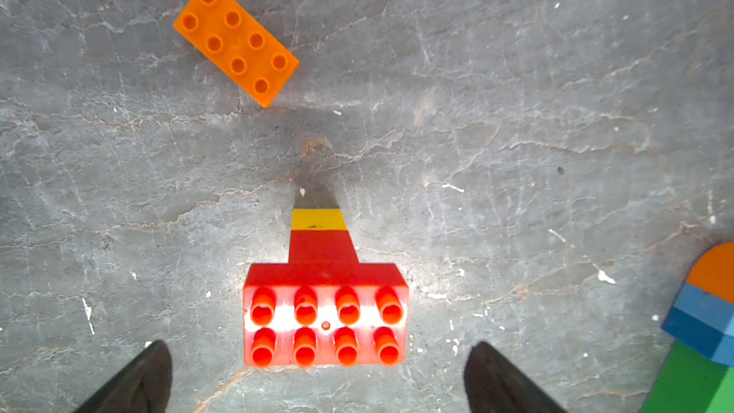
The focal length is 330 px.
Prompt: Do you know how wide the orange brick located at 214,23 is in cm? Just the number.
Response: 3.1

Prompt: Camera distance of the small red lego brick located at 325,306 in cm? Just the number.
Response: 12.5

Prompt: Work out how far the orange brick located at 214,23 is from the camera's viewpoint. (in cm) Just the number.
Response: 17.7

